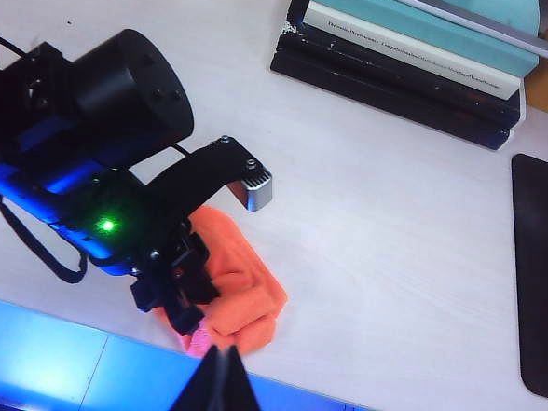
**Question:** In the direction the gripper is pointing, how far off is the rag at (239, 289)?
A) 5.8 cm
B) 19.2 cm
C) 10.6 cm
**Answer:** B)

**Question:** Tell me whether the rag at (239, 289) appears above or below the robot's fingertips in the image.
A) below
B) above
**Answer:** B)

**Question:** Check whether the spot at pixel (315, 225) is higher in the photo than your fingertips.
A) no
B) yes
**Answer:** B)

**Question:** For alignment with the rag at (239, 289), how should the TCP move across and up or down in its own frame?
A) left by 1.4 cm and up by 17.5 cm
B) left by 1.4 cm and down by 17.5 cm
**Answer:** B)

